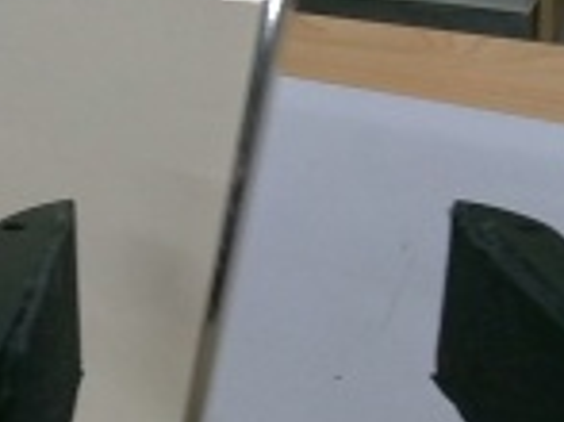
- the spot at (374, 400) z-depth (millimeters): 287
- distance the spot at (366, 13) to the spot at (362, 393) (millimeters): 1439
- camera proximity the spot at (366, 13) vs the spot at (5, 351): spot at (5, 351)
- viewer distance to the spot at (101, 82) (millimeters): 147
- real distance the spot at (5, 351) to the spot at (500, 397) (millimeters): 53
- the spot at (493, 339) ↔ the spot at (374, 400) distance (millimeters): 200
- the spot at (500, 397) depth (millimeters): 92
